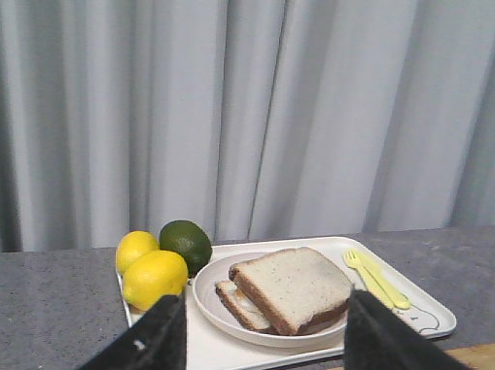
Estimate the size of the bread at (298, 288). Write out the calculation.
Actual size ~ 10.5 cm
Edges: (267, 254), (326, 320)
Size in pixels = sqrt((326 - 267)**2 + (320 - 254)**2) = 89 px
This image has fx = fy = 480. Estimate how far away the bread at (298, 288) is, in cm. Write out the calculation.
Depth = focal length * actual size / size in pixels = 480 * 10.5 / 89 = 56.6 cm
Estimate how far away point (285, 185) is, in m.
0.785
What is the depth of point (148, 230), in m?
0.748
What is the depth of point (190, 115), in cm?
65.8
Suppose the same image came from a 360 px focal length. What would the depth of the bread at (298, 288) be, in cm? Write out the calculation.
Depth = focal length * actual size / size in pixels = 360 * 10.5 / 89 = 42.5 cm
